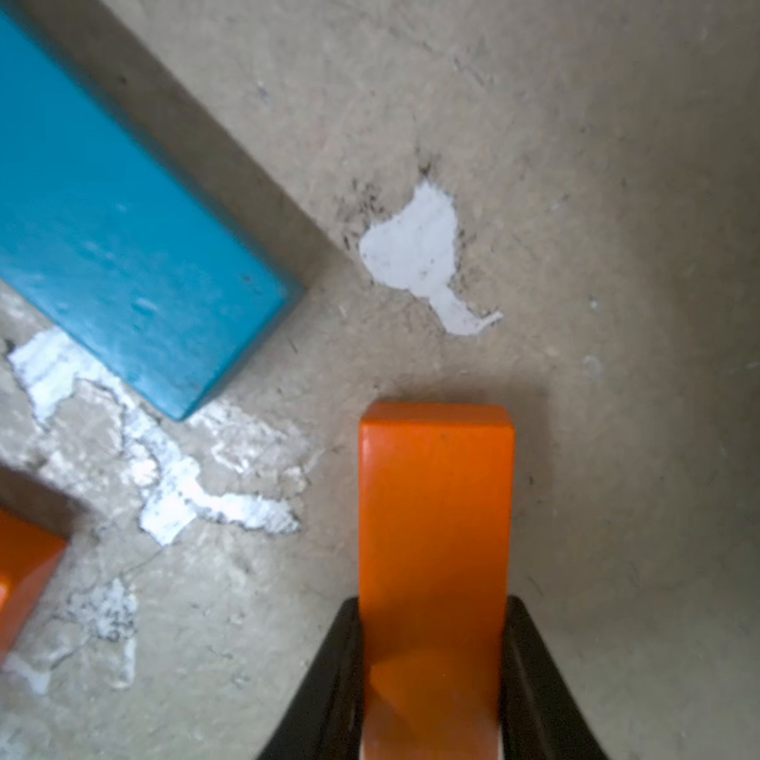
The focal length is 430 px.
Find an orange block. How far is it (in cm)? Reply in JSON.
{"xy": [437, 452], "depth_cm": 7.6}
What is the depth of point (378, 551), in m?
0.079
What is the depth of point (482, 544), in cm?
7.9
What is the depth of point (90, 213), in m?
0.065
